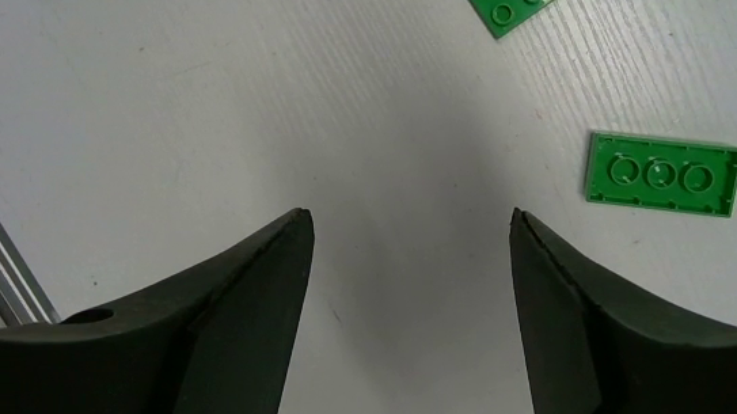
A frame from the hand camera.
Input: gripper aperture needed for the green lego at pixel (637, 171)?
Output: around 1.2 in
Input: What is the longest dimension of the green lego at pixel (637, 171)?
Output: around 2.5 in
Input: How far does the camera sit from the green lego at pixel (637, 171)?
Output: around 9.4 in
